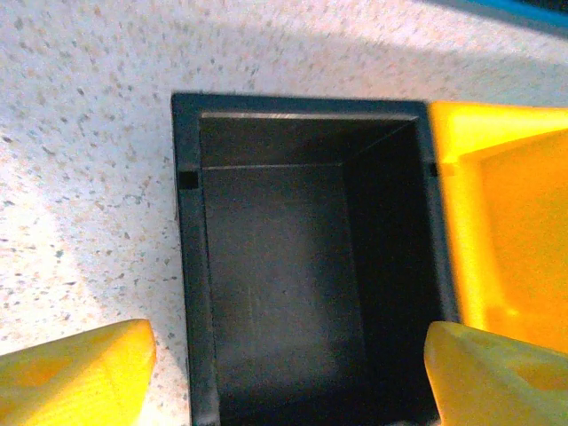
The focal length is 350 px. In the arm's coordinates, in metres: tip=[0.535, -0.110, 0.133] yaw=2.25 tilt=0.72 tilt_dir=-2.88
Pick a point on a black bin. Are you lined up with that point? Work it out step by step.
Black bin: at (318, 275)
Going straight down, the gripper lands at: (223, 304)
Gap right in the picture ≈ 0.058 m
Gap up in the picture ≈ 0.016 m
Picture right, in the arm's axes = (cos(yaw), sin(yaw)) = (cos(2.25), sin(2.25)) = (-0.628, 0.778)
Picture up, in the arm's axes = (-sin(yaw), cos(yaw)) = (-0.778, -0.628)
Move = gap right × picture right + gap up × picture up = 0.058 × (-0.628, 0.778) + 0.016 × (-0.778, -0.628) = (-0.049, 0.035) m
Target = tip + move = (0.535, -0.110) + (-0.049, 0.035) = (0.486, -0.075) m
Length of the move = √((-0.049)² + 0.035²) = 0.060 m
Lined up (within 0.02 m)? 0.060 ≥ 0.02, so no
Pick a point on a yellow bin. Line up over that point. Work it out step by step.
Yellow bin: at (501, 154)
Going straight down, the gripper lands at: (223, 304)
Gap right in the picture ≈ 0.194 m
Gap up in the picture ≈ 0.103 m
Picture right, in the arm's axes = (cos(yaw), sin(yaw)) = (cos(2.25), sin(2.25)) = (-0.628, 0.778)
Picture up, in the arm's axes = (-sin(yaw), cos(yaw)) = (-0.778, -0.628)
Move = gap right × picture right + gap up × picture up = 0.194 × (-0.628, 0.778) + 0.103 × (-0.778, -0.628) = (-0.202, 0.086) m
Target = tip + move = (0.535, -0.110) + (-0.202, 0.086) = (0.333, -0.024) m
Length of the move = √((-0.202)² + 0.086²) = 0.220 m
Already lined up (within 0.02 m)? 0.220 ≥ 0.02, so no
